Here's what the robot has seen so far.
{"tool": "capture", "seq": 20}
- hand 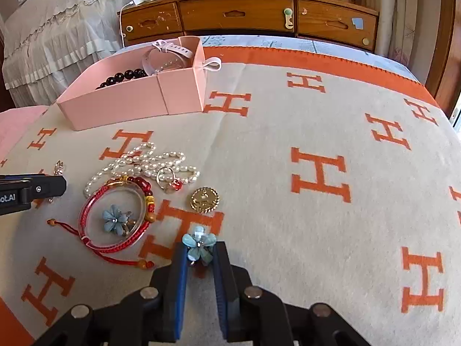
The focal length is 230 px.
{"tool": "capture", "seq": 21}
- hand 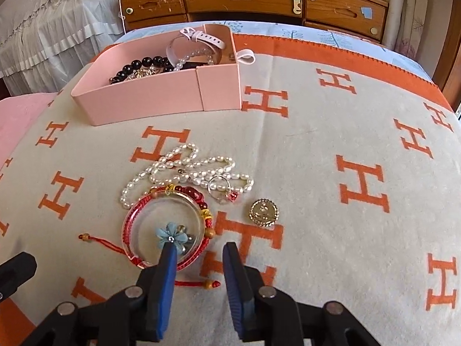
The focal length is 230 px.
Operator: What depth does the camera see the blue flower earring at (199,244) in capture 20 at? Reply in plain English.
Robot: The scene depth at the blue flower earring at (199,244) in capture 20 is 12.4 centimetres.
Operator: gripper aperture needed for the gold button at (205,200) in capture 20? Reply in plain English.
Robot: The gold button at (205,200) in capture 20 has a width of 2.0 centimetres.
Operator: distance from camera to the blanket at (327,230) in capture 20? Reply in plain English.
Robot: From where the picture was taken, the blanket at (327,230) in capture 20 is about 12.4 centimetres away.
